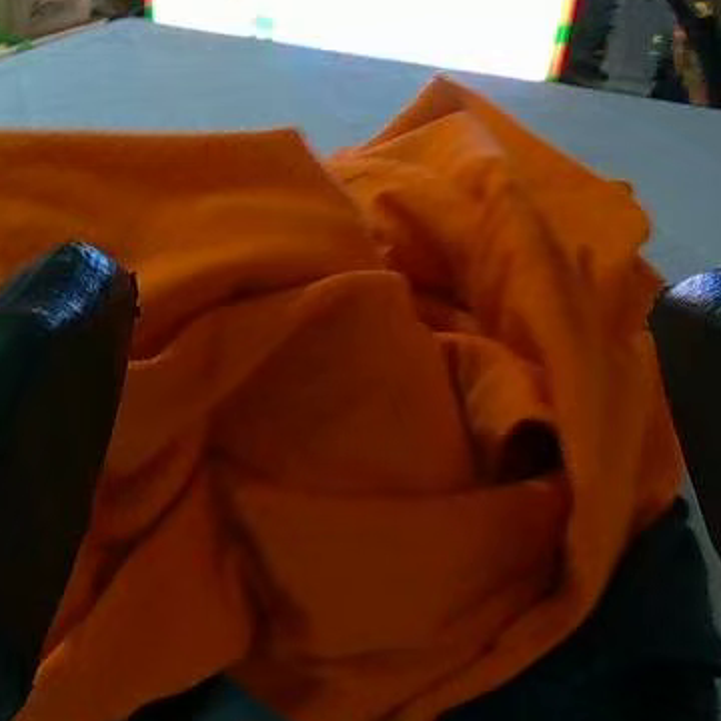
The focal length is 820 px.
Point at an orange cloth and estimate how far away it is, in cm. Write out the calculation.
Position in the image: (345, 519)
Edges: (168, 136), (222, 670)
Apparent span = √((222 - 168)² + (670 - 136)²) = 537 px
Real span ≈ 9.8 cm
Distance from the camera = focal length · real span / apparent span = 820 · 9.8 / 537 = 15.0 cm
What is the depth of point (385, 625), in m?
0.153
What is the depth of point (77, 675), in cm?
13.6
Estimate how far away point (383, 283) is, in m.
0.145
